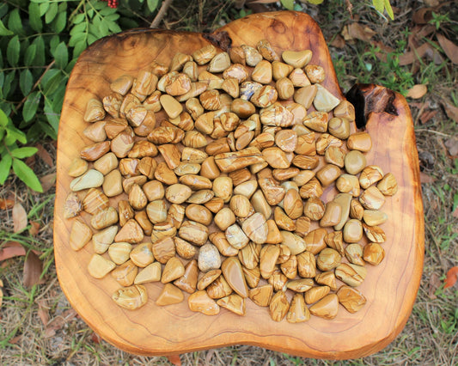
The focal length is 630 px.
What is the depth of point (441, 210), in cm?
77.6
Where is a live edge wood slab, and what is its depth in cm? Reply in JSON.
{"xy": [258, 324], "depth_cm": 54.7}
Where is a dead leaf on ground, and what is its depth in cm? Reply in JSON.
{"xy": [420, 55], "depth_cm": 80.5}
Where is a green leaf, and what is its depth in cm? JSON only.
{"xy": [27, 175], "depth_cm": 62.9}
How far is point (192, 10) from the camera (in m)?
0.77
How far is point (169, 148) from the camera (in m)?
0.58
